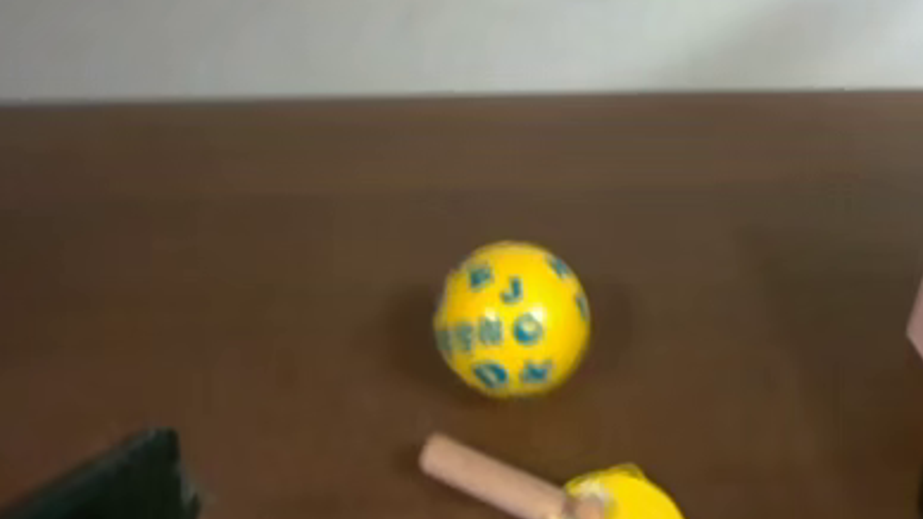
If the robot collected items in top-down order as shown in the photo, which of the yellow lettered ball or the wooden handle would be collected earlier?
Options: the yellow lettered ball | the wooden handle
the yellow lettered ball
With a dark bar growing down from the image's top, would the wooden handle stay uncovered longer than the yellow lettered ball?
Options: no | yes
yes
